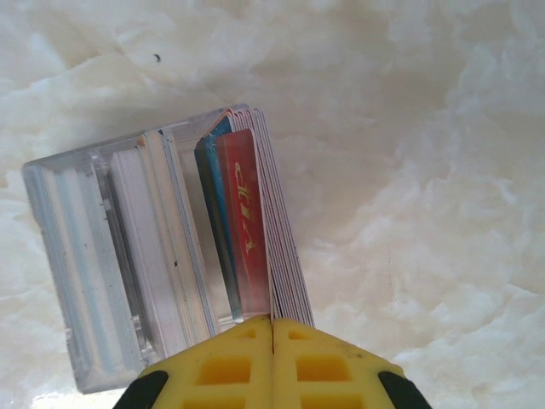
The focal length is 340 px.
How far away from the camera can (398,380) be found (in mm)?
60

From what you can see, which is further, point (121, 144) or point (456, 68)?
point (456, 68)

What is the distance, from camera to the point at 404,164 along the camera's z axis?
7.91 inches

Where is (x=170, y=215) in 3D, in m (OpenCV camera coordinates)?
(-0.038, 0.003, 0.124)

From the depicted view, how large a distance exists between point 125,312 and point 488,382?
0.713 feet

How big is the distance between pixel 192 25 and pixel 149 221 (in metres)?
0.13

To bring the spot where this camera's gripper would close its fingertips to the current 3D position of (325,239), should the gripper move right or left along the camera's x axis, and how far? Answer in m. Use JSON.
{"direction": "right", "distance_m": 0.031}

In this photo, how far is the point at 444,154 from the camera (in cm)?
20.3

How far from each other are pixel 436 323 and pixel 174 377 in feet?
0.62

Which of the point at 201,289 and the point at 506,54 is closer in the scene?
the point at 201,289

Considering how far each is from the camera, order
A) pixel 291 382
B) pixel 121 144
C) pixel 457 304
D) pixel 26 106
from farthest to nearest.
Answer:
1. pixel 457 304
2. pixel 26 106
3. pixel 121 144
4. pixel 291 382

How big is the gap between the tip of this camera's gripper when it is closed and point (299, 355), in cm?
2.4

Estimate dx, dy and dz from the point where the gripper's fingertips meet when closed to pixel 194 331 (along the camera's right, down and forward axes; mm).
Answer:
(-30, 11, 33)

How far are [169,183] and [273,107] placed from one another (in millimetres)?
94

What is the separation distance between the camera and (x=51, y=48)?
0.18 m

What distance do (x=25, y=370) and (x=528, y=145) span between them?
32.6cm

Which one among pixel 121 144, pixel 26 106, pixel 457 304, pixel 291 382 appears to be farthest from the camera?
pixel 457 304

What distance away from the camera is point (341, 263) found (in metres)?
0.20

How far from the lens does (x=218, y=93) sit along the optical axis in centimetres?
19.2

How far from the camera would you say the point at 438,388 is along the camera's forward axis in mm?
204

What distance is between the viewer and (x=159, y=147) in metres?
0.12

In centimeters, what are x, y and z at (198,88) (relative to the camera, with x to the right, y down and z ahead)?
(-4.2, -6.8, 19.1)

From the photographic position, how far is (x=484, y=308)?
0.676ft

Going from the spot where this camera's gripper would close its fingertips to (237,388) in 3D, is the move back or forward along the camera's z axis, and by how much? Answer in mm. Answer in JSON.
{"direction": "back", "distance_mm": 35}

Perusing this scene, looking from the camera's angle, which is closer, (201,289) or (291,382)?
(291,382)

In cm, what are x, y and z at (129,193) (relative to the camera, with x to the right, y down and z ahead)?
(-5.3, -0.5, 12.3)

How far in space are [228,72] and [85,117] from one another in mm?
84
